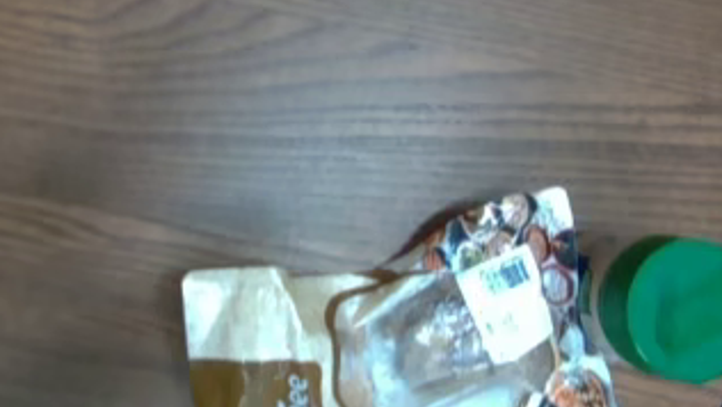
Prompt: Could you estimate how far the spot at pixel (49, 40) is from the camera (cm)? Just the number.
Response: 37.3

Prompt: Estimate the distance from the camera to the spot at pixel (270, 346). Use cm. Just the number.
Response: 35.5

Prompt: How far are the spot at pixel (526, 197) and the spot at pixel (49, 40) from each other (cm)? Just the number.
Response: 26.0

Prompt: How far does the spot at pixel (273, 170) lie from the point of view of this shot (cm)? Just the number.
Response: 39.9

